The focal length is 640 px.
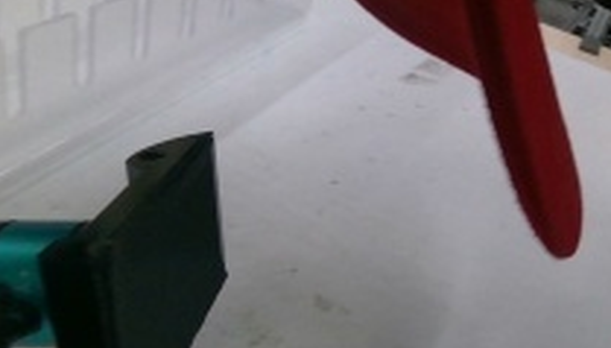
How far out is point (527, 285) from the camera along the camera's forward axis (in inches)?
12.51

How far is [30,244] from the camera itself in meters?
0.078

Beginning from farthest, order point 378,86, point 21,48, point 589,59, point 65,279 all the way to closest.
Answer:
point 589,59 > point 378,86 > point 21,48 > point 65,279

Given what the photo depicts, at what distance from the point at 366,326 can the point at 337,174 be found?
0.378 feet

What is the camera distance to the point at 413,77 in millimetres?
498

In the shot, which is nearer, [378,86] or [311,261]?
[311,261]

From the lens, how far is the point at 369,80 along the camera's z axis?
1.583ft

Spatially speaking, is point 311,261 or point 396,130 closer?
point 311,261

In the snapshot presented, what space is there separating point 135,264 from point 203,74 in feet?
1.207

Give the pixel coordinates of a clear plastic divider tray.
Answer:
(54, 42)

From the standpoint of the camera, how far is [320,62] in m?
0.492

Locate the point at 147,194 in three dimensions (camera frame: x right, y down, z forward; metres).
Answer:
(-0.019, 0.002, 0.082)

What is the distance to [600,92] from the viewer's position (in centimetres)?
54.2

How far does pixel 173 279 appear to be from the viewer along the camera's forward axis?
85mm

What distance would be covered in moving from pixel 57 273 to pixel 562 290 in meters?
0.298

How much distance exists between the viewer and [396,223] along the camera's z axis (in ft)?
1.123

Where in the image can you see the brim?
[527,135]

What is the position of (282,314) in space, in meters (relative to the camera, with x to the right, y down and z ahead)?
(-0.009, 0.060, 0.279)

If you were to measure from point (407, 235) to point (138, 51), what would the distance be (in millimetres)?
182
